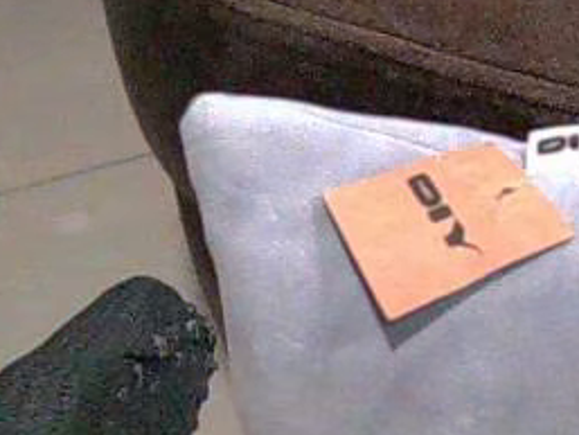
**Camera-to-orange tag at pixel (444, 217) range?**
236 mm

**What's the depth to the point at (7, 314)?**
793 mm

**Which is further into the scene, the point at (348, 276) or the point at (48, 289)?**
the point at (48, 289)

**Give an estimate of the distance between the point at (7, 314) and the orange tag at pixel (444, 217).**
625 mm

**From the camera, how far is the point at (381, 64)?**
306 mm

